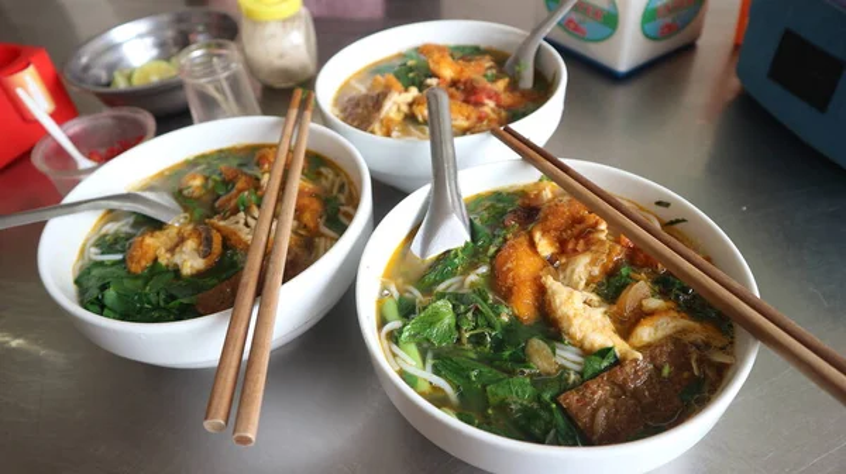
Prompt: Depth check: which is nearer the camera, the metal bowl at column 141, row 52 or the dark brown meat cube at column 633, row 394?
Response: the dark brown meat cube

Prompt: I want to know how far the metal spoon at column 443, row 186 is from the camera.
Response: 445 millimetres

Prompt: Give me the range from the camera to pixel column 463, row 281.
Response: 434 millimetres

